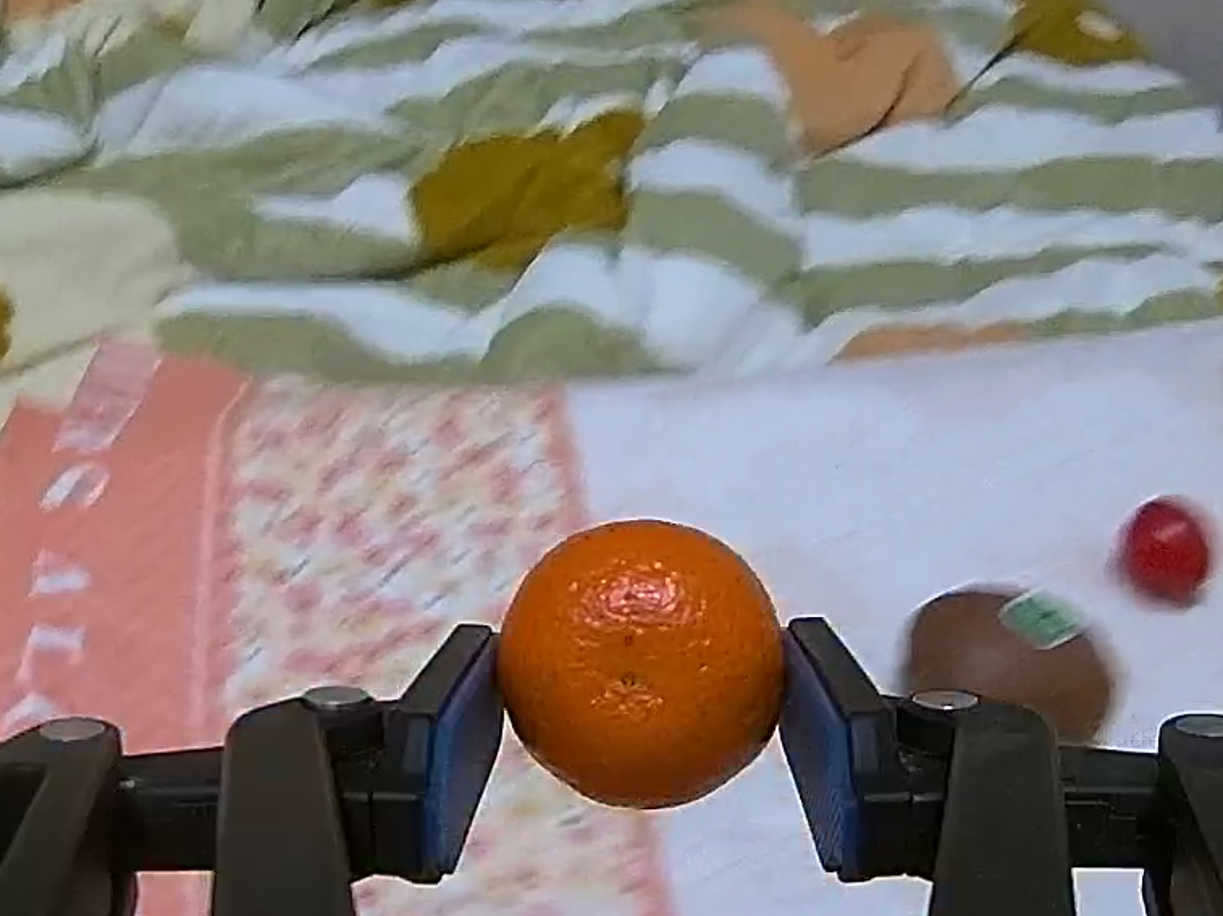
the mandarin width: 34 millimeters
